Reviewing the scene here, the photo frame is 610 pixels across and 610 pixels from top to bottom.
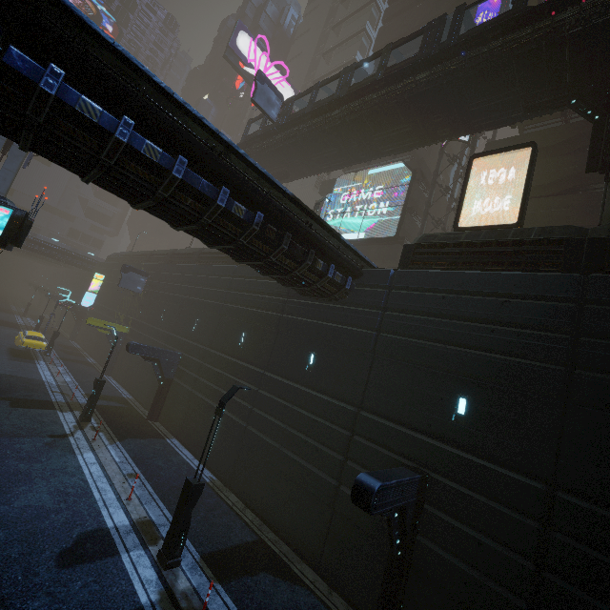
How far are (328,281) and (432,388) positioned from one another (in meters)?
5.69

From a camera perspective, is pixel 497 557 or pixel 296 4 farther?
pixel 296 4

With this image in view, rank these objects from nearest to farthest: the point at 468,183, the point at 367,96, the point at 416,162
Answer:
1. the point at 468,183
2. the point at 367,96
3. the point at 416,162

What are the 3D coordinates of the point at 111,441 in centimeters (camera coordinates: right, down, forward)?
(-1036, 731, 1630)

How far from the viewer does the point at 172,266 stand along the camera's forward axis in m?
28.4

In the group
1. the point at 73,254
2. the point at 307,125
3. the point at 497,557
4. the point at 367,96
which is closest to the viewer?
the point at 497,557

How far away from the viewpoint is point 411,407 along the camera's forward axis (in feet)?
35.8

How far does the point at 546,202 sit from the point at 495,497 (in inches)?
765

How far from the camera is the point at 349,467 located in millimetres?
11445

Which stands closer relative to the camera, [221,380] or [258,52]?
[221,380]

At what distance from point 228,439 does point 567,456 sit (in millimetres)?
14298

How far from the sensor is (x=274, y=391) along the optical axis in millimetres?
15156

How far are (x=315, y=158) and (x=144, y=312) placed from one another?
2154 centimetres

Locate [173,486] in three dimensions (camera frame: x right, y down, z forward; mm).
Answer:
(-5959, 8255, 13867)

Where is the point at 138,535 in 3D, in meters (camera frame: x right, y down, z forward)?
(-5.62, 7.78, 10.31)

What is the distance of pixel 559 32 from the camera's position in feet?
41.9

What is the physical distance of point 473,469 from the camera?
355 inches

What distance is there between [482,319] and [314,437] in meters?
8.03

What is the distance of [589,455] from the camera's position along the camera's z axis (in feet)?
25.4

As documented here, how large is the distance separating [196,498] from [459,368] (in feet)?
31.2

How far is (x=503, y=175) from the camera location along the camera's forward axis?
22.1 metres

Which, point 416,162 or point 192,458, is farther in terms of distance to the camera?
point 416,162

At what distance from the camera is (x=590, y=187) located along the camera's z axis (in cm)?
1962
